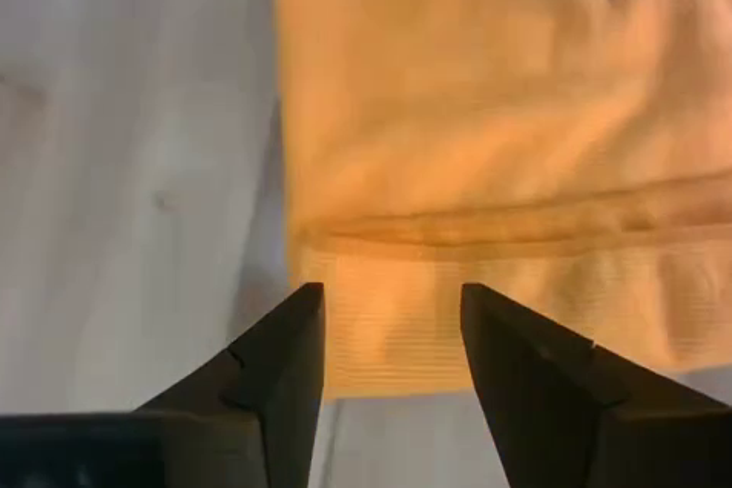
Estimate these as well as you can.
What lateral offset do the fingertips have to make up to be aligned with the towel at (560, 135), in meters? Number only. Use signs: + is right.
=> +0.063
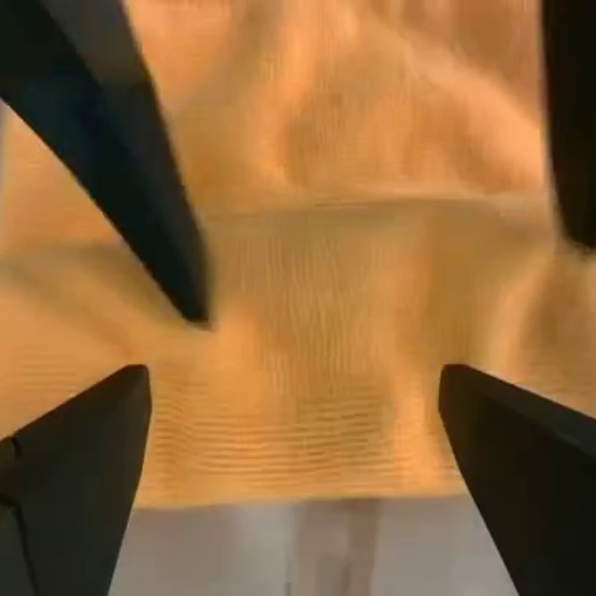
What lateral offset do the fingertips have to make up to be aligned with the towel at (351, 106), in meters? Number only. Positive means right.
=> +0.016
